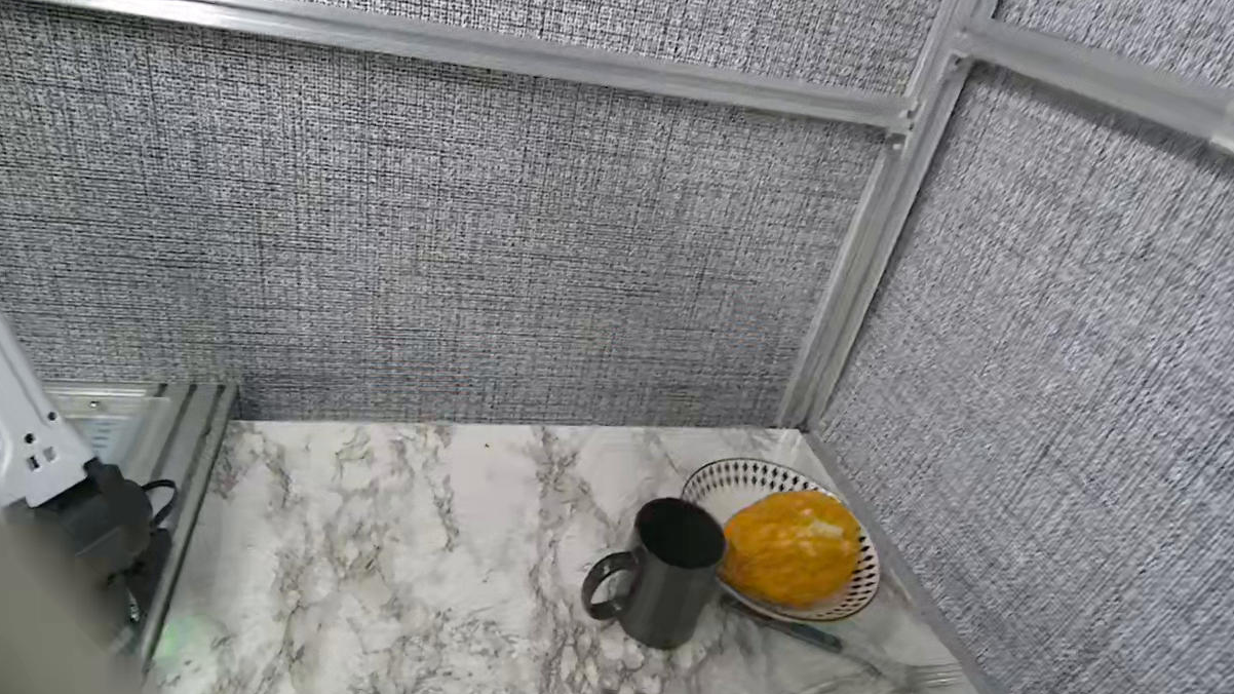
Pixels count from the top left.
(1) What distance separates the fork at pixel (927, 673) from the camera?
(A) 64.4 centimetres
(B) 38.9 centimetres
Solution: A
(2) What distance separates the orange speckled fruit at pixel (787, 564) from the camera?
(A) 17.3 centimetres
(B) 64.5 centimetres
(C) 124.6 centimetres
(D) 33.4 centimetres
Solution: B
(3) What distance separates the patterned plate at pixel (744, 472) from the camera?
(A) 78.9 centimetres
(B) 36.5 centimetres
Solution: A
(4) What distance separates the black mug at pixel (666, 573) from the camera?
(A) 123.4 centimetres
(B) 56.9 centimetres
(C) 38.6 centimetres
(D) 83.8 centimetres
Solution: B
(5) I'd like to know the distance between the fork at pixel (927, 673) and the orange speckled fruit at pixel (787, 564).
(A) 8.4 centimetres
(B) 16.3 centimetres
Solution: B
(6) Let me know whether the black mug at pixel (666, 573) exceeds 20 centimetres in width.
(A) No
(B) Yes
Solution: A
